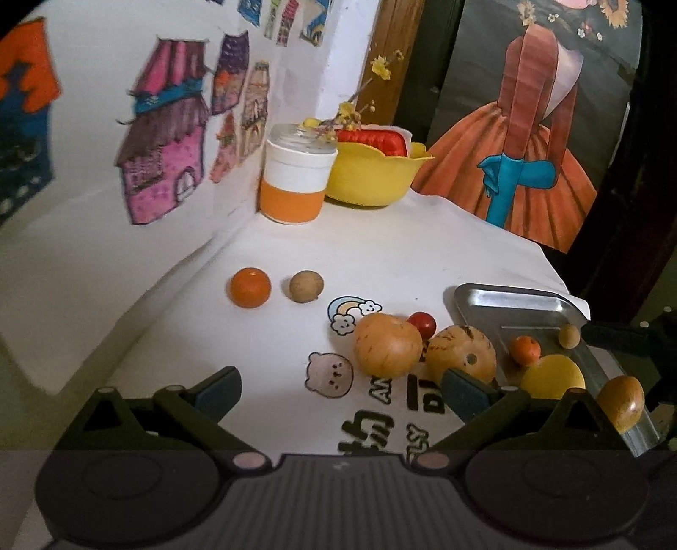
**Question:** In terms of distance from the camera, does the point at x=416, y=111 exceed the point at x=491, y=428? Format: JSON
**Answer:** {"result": true}

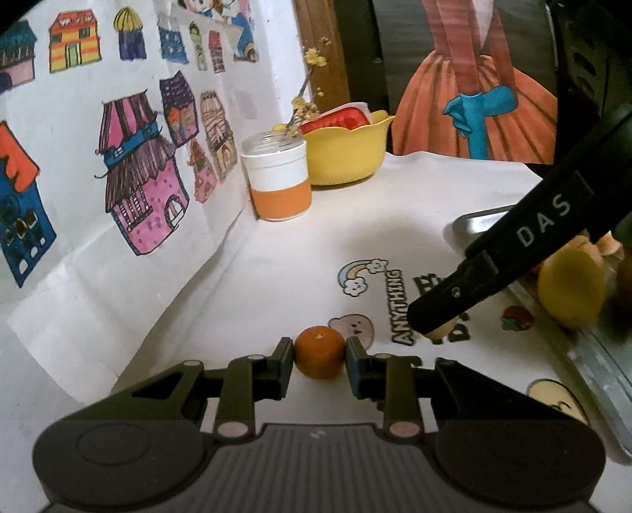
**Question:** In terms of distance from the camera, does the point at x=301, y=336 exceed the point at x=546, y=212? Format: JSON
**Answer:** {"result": true}

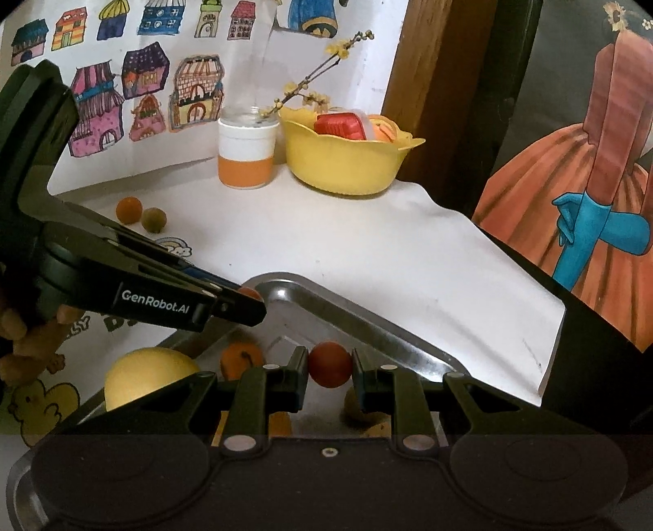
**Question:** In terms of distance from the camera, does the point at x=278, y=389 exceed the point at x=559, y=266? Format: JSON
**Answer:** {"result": false}

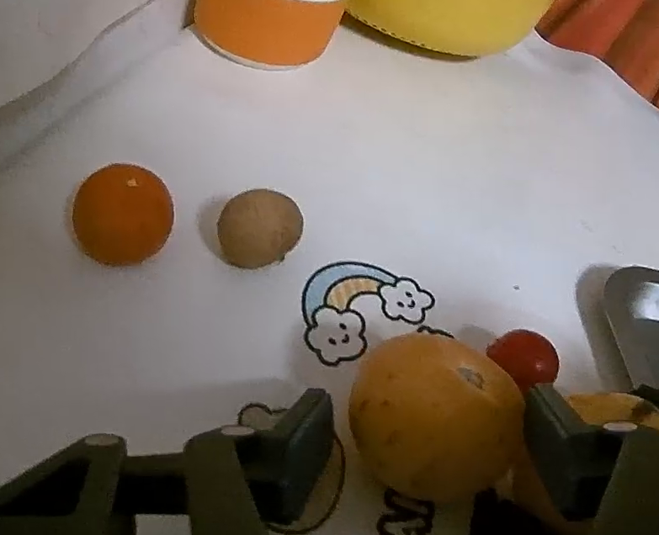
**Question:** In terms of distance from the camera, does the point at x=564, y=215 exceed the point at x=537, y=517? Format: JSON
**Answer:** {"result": true}

